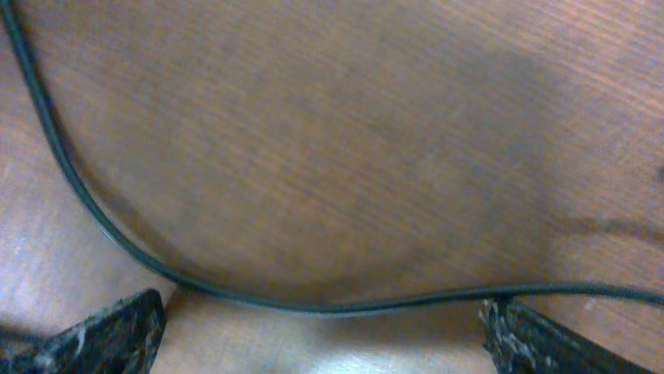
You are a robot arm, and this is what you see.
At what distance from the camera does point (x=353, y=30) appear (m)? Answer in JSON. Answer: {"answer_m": 0.106}
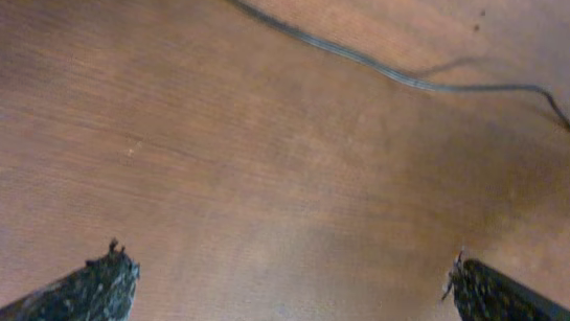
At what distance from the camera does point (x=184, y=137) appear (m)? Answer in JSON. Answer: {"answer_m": 0.172}
